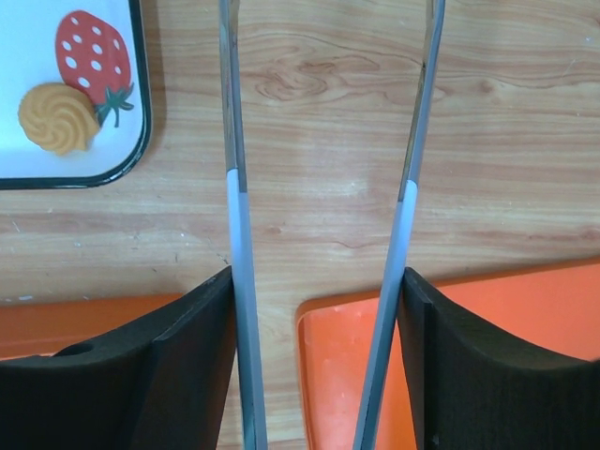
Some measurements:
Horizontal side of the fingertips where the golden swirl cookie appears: left
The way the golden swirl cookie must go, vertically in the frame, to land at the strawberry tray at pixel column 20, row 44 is up.
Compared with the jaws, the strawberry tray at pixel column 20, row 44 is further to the left in the image.
